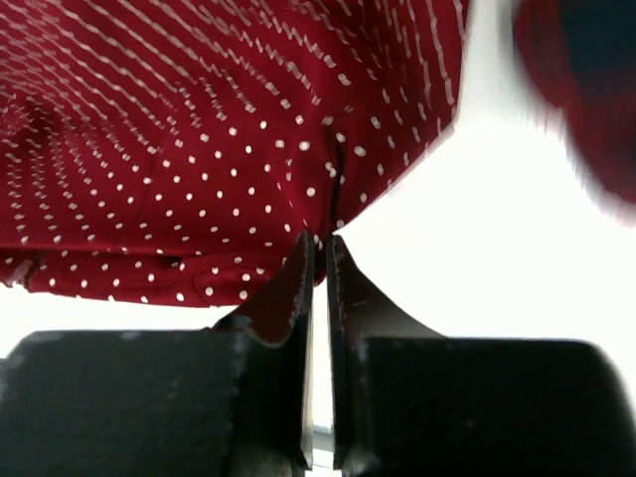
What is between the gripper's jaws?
Fabric
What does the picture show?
A dark gripper pinches a dark red cloth with white dots over a white surface, with a blurry dark red object at the upper right.
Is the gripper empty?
No, it is pinching some fabric.
Need the closer of the point at (522,18) and the point at (457,182) to the camera.
The point at (522,18)
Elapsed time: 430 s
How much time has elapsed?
430 seconds have elapsed.
